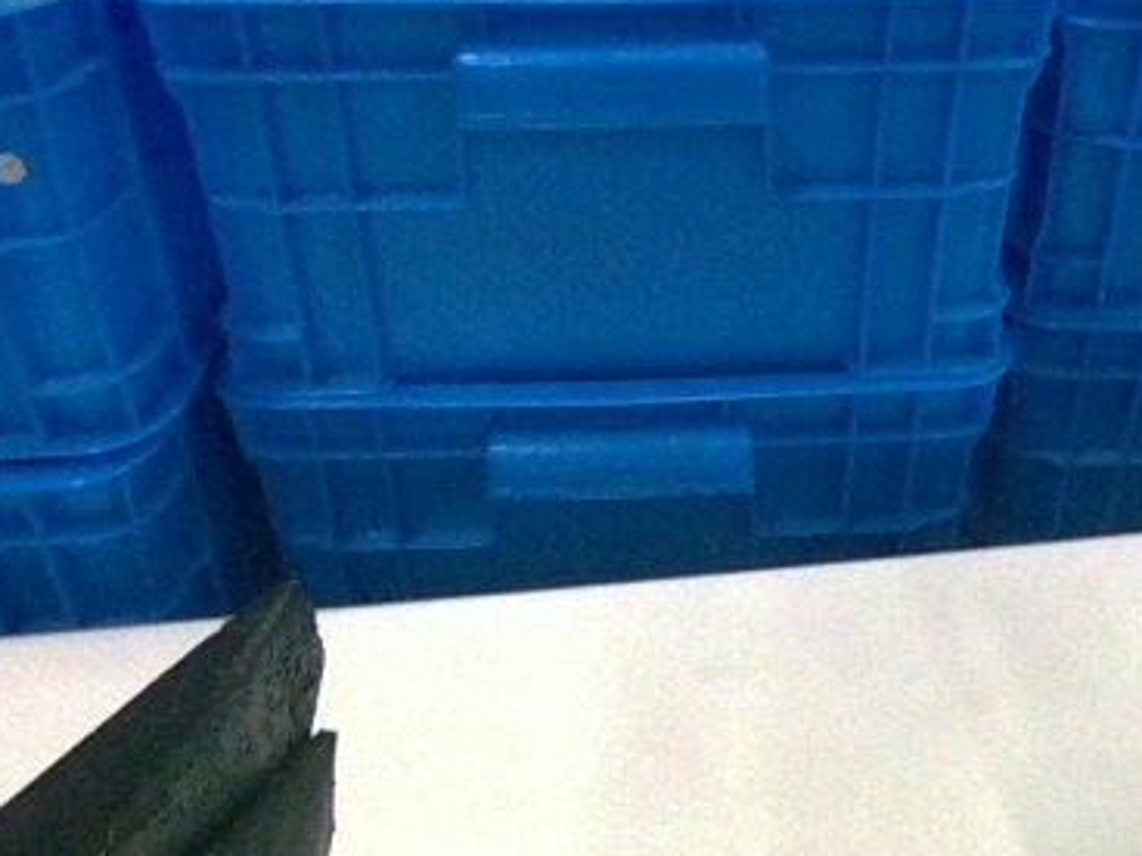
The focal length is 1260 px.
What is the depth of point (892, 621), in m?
0.448
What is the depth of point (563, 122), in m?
0.410
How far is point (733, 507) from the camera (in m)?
0.516
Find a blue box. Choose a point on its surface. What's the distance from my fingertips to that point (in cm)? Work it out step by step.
Where the fingertips would meet: pixel (838, 600), depth ≈ 10.0 cm
Blue box: pixel (687, 169), depth ≈ 44.0 cm
Ahead = object depth − fingertip depth = 44.0 − 10.0 = 34.0 cm
Right of the fingertips ≈ -2.4 cm
Down from the fingertips ≈ -7.5 cm
Total distance = √(ahead² + right² + down²) = √(34.0² + (-2.4)² + (-7.5)²) = 34.9 cm
